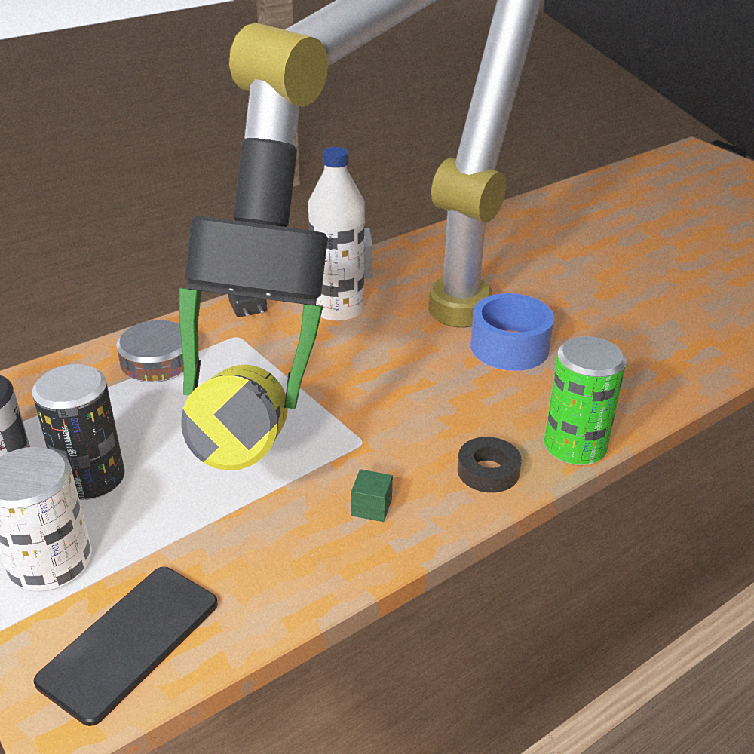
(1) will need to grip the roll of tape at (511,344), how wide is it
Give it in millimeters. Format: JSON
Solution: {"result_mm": 92}
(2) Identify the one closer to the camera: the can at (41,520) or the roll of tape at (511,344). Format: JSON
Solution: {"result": "can"}
